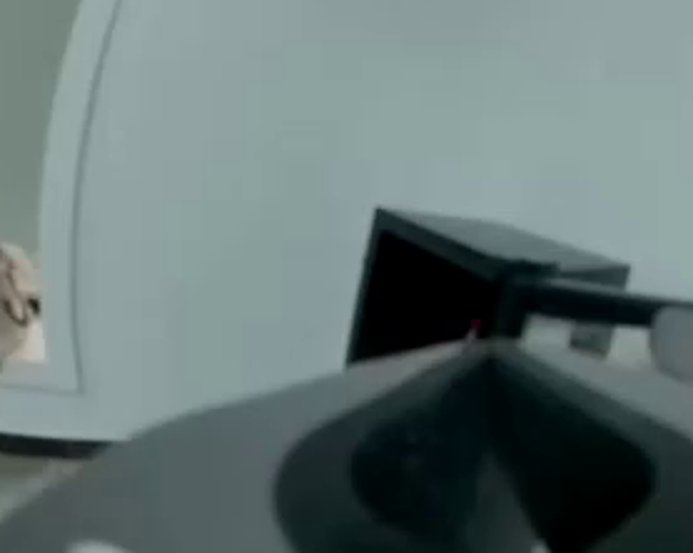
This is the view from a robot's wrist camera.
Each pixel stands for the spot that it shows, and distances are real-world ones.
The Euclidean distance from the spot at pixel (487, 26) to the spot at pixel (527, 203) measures 553 millimetres.
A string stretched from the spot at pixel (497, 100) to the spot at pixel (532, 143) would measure 175 millimetres.
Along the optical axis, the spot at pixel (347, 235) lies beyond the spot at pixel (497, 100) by 470 millimetres.
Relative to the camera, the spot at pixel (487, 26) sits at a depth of 850 millimetres.
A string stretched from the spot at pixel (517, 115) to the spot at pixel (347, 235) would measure 702 millimetres.
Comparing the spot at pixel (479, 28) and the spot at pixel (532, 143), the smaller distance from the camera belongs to the spot at pixel (532, 143).
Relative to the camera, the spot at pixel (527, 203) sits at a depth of 782 millimetres.
